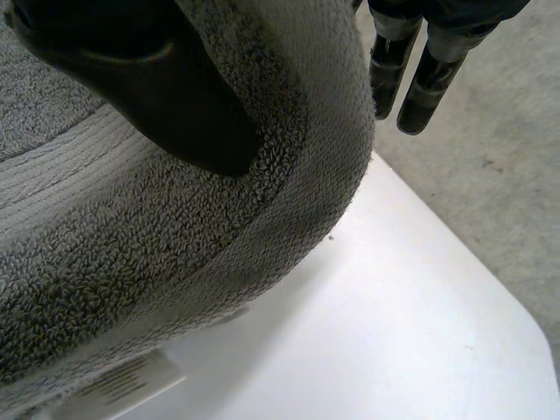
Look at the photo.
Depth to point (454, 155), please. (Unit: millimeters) I'd say 521 mm.
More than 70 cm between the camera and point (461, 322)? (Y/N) N
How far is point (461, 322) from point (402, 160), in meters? My estimate is 0.276 m.
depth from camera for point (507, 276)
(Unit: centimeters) Estimated at 52.1 cm.
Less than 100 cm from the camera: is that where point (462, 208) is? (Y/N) Y
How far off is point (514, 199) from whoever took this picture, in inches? It's about 19.4 in away.
